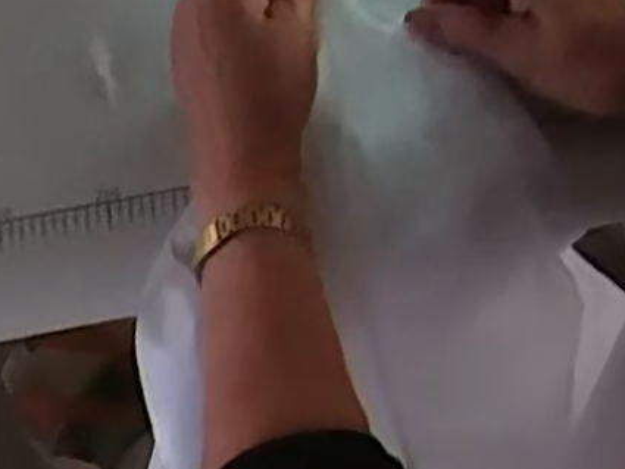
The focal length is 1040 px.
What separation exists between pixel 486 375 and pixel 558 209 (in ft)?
0.300

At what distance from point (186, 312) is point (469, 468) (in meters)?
0.133

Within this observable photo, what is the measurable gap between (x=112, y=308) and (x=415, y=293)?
0.457 feet

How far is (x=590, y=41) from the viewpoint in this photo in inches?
17.14

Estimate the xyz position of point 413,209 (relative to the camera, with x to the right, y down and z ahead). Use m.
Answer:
(0.044, -0.011, 0.452)

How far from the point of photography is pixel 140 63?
48.8cm

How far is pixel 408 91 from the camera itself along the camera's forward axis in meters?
0.445

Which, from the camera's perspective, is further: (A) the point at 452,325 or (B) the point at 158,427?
(A) the point at 452,325

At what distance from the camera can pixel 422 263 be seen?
0.468 m

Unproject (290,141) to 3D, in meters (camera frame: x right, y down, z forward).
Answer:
(-0.009, -0.038, 0.427)

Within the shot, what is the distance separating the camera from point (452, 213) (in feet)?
1.496

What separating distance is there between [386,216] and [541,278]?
3.41 inches

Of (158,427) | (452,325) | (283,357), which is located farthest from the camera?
(452,325)

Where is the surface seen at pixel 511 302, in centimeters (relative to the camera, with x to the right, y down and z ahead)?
(9.4, 3.2, 48.6)

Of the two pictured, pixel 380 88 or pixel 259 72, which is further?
pixel 380 88

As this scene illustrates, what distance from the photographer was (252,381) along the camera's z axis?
0.368 metres

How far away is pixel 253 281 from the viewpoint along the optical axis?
0.394m

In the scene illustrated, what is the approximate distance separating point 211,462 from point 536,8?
0.230 metres

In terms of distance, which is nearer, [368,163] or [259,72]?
[259,72]

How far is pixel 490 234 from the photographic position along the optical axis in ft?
1.528

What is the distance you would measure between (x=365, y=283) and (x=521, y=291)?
77 mm

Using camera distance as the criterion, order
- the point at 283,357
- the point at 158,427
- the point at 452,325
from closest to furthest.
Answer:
the point at 283,357 < the point at 158,427 < the point at 452,325

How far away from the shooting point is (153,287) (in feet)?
1.500
